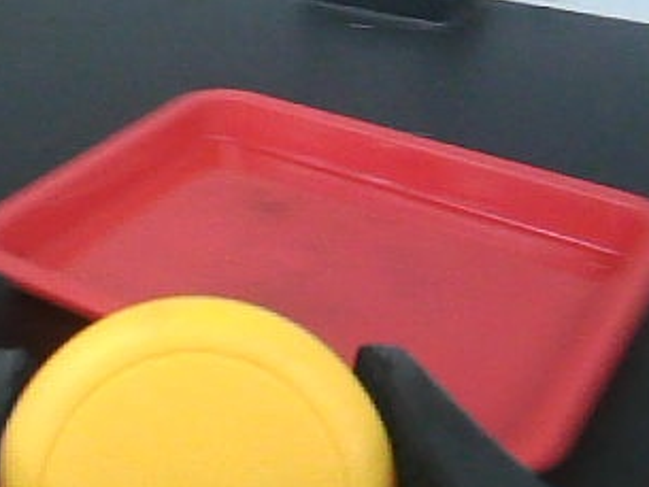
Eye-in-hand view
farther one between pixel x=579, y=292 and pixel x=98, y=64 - Pixel x=98, y=64
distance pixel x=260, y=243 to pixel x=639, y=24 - 50.6 cm
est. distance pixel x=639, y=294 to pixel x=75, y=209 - 31.9 cm
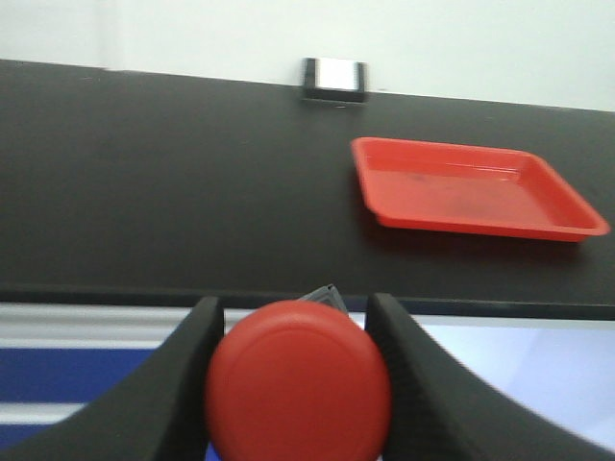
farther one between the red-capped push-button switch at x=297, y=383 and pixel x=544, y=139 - Pixel x=544, y=139
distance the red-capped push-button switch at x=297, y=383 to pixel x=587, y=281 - 60.2 cm
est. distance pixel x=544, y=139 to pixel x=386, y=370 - 104.6 cm
